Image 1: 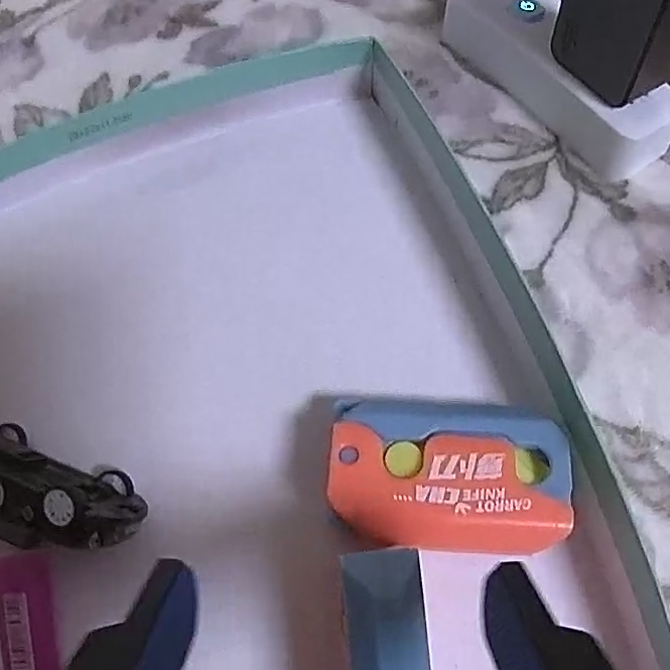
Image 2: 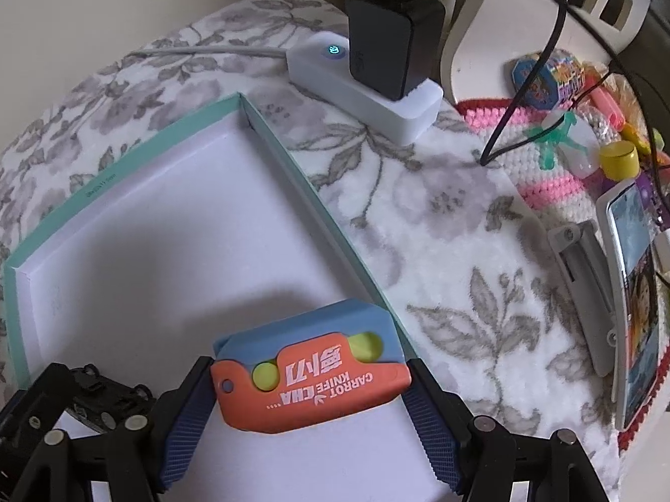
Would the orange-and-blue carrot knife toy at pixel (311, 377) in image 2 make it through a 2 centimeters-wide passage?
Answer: no
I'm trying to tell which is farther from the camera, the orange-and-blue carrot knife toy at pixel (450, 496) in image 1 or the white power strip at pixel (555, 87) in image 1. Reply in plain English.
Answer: Looks like the white power strip.
